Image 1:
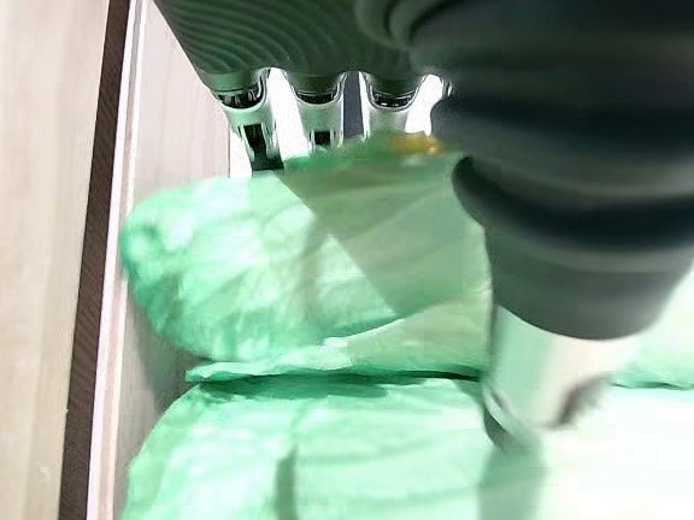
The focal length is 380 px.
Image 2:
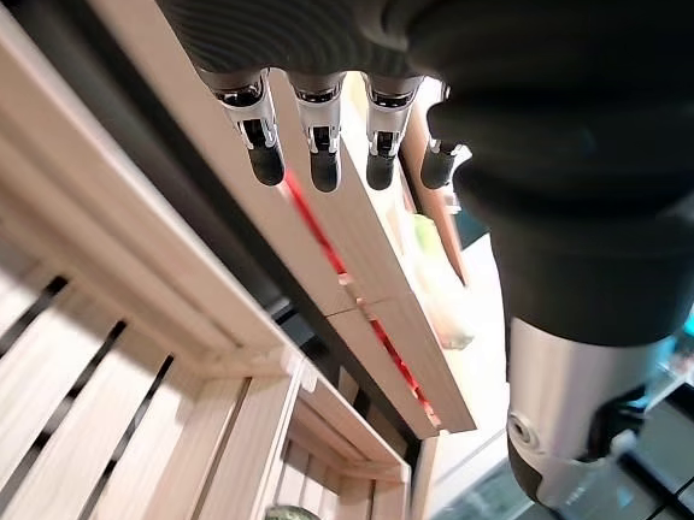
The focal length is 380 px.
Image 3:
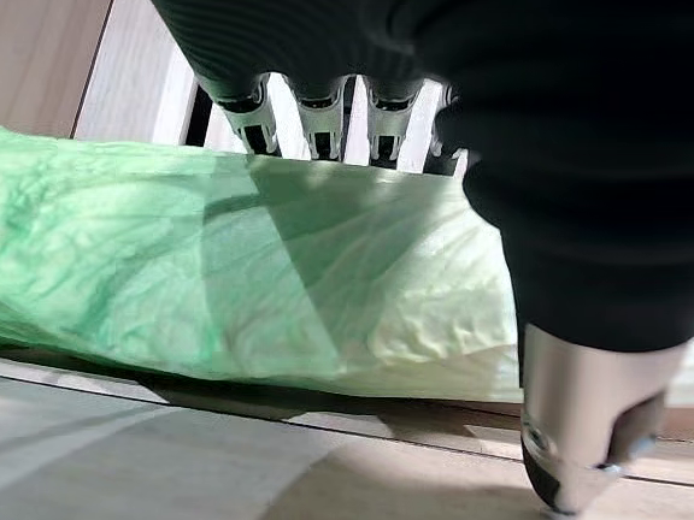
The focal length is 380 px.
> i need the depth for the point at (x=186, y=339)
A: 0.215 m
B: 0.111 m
B
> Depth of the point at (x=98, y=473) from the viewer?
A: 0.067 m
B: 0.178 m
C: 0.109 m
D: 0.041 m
A
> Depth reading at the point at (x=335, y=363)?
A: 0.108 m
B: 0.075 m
A
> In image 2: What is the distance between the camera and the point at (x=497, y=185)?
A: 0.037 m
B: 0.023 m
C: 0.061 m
C
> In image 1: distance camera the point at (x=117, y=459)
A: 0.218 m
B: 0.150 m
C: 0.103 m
C
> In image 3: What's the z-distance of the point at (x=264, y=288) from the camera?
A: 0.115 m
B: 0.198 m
A
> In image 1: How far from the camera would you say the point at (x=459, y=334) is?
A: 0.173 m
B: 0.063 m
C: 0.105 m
C
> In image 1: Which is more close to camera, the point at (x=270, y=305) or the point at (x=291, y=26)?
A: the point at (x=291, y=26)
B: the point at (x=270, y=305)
A
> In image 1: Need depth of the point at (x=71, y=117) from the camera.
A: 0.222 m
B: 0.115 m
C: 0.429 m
B
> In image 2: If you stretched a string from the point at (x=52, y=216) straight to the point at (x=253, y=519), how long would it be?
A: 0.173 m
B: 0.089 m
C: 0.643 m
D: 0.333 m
D
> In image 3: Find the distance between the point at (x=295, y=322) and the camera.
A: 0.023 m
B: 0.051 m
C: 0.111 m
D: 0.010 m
C
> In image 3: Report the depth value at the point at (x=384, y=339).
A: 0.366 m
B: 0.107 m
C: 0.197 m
B
